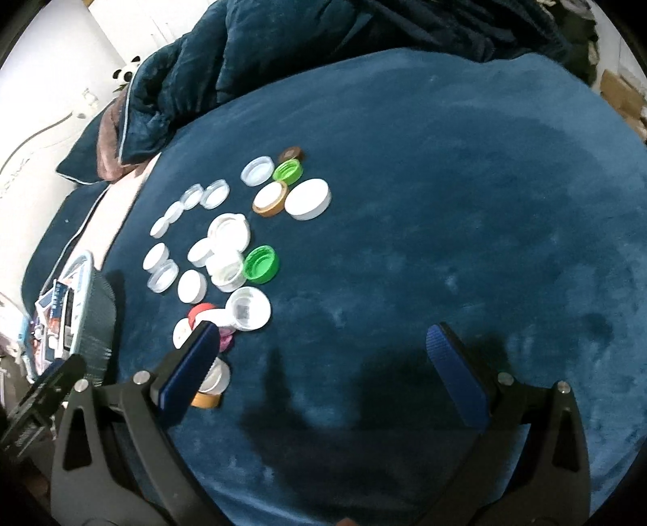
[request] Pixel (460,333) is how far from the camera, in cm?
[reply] Looks like 12.1 centimeters.
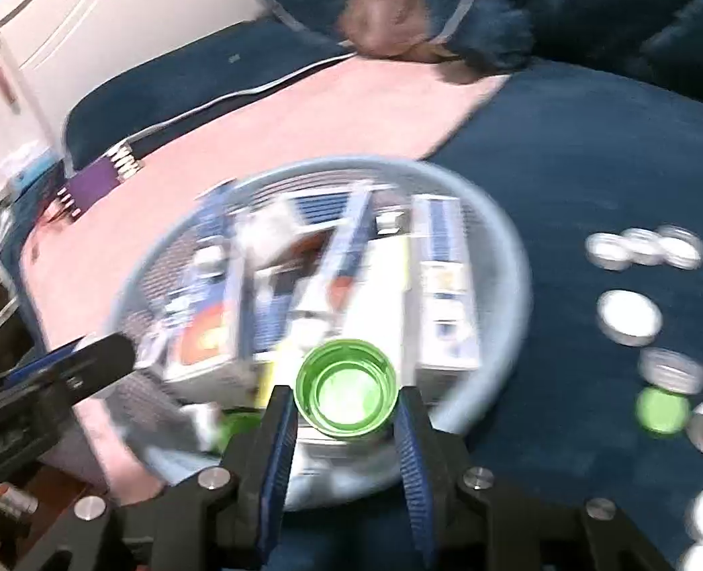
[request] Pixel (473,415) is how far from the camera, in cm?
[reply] Looks like 15.7 centimeters.
